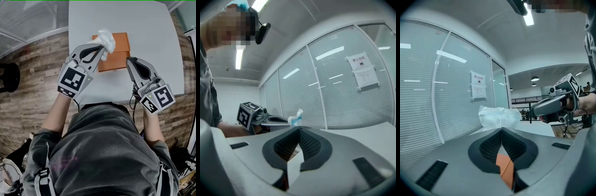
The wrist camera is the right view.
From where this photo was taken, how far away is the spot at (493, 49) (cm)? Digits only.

156.0

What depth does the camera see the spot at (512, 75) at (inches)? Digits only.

89.4

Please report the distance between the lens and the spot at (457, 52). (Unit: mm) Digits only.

678

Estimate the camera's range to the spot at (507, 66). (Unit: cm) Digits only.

231.5

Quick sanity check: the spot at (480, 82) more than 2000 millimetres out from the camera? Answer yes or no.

No

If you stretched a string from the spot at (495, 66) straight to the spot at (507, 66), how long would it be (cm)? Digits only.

88.2

